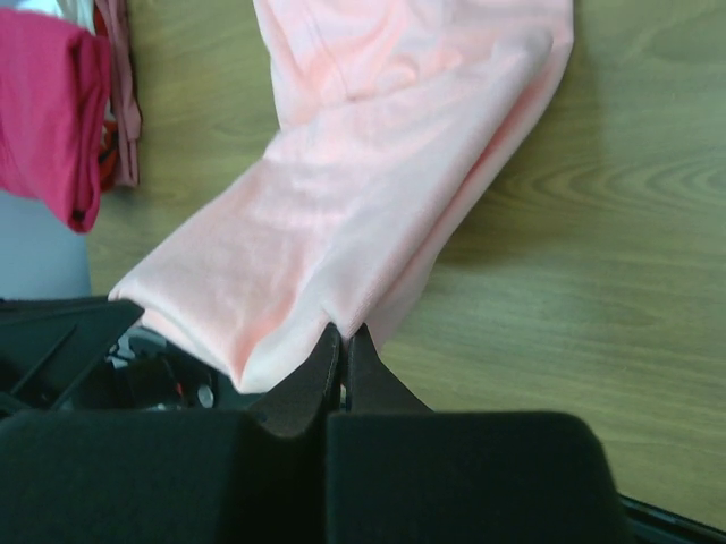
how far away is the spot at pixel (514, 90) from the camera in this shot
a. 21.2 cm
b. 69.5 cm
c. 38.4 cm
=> a
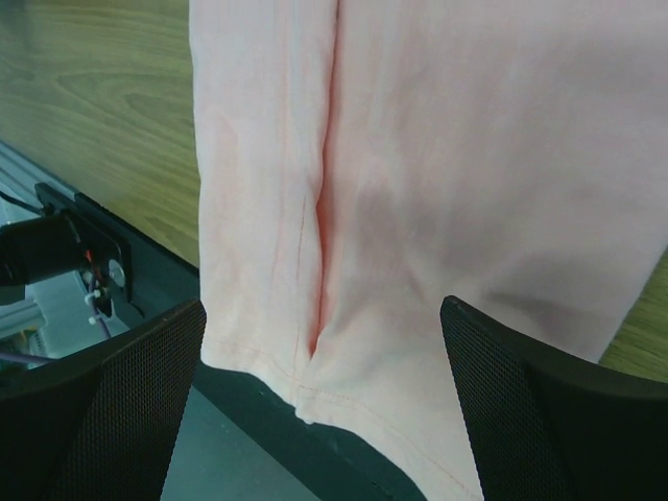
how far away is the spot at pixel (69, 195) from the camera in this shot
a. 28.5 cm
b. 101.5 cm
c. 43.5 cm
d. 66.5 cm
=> c
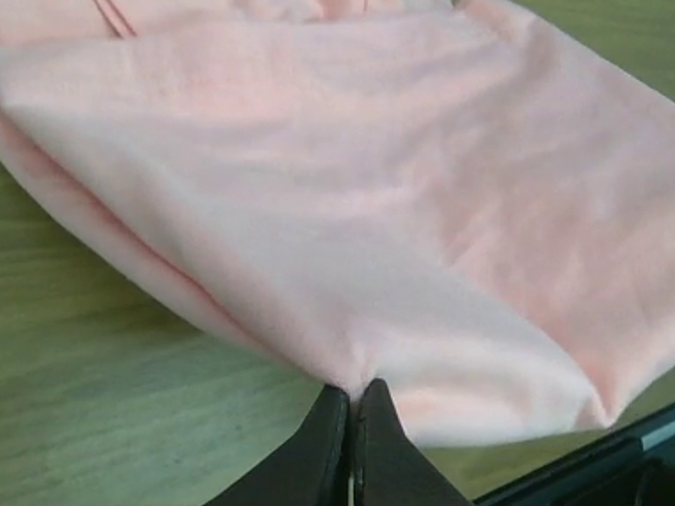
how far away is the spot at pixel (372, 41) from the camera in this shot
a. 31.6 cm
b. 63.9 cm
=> a
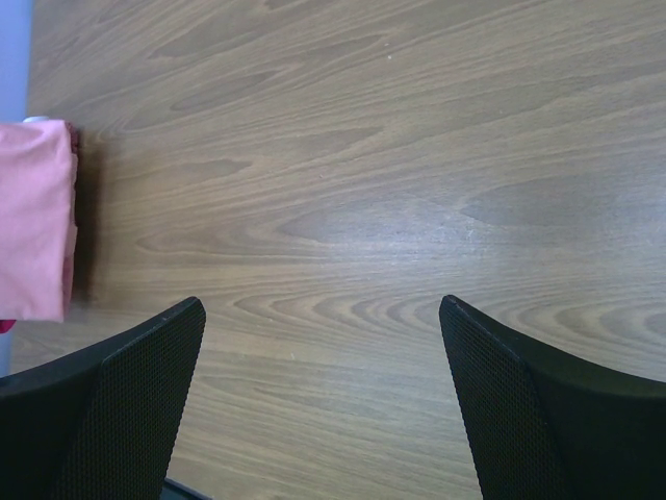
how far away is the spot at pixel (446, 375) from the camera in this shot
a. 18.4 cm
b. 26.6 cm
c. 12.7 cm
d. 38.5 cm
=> b
